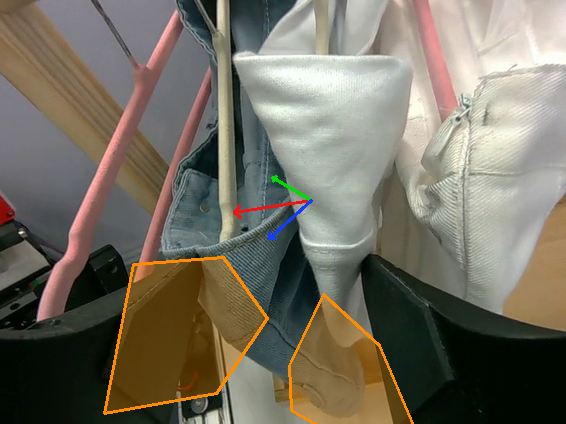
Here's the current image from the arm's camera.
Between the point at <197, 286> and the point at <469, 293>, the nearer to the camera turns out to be the point at <469, 293>.
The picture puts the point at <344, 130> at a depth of 4.2 inches.
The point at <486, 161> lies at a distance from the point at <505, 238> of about 1.0 inches.
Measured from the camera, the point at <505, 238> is 4.4 inches away.
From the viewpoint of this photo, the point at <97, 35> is 18.6 inches away.
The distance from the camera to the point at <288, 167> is 4.6 inches.
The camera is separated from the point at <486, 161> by 4.2 inches.
